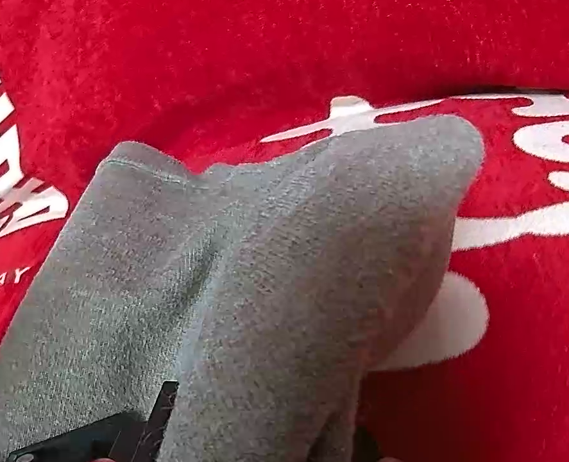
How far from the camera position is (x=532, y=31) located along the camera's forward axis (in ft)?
0.820

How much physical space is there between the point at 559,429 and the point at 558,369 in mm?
28

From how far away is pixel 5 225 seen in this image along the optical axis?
1.900 feet

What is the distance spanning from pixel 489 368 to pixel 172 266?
0.491ft

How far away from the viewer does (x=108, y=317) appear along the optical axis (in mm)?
146

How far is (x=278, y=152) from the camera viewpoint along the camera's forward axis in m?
0.363

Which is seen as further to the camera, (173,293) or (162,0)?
(162,0)

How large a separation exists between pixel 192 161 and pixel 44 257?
25.2 centimetres

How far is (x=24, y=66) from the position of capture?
41.9cm

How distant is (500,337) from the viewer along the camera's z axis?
0.535 ft

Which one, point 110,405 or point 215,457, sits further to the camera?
point 110,405

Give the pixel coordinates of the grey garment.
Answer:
(229, 293)

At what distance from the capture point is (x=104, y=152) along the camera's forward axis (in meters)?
0.443

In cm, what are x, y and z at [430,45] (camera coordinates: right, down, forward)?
(12.1, -15.6, 28.5)

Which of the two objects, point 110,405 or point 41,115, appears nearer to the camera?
point 110,405

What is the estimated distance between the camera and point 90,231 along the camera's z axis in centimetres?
18.0

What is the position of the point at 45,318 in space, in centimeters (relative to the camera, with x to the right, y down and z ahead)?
(-10.3, 3.5, 14.5)

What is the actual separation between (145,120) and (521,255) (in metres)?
0.371
